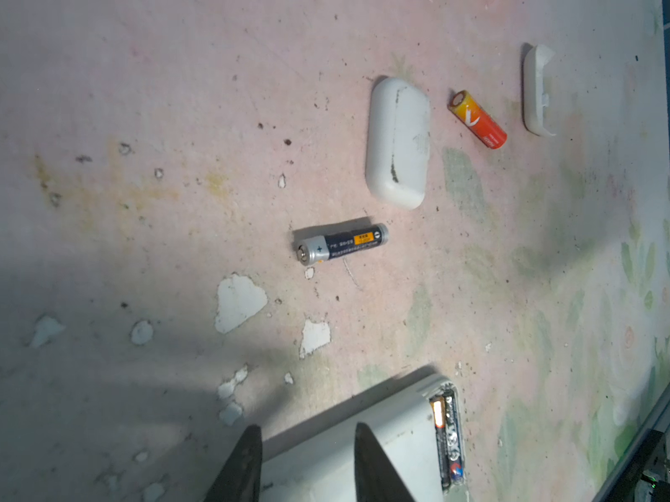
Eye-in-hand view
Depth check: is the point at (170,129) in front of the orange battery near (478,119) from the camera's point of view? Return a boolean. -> True
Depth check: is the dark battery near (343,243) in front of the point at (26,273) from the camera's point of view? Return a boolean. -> False
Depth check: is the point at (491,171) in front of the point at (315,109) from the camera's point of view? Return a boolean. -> False
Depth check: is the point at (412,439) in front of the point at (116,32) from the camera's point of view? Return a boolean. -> False
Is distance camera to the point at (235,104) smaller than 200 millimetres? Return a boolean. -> True
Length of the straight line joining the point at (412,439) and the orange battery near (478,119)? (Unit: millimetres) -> About 163 millimetres.
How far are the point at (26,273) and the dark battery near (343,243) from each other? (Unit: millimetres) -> About 99 millimetres.
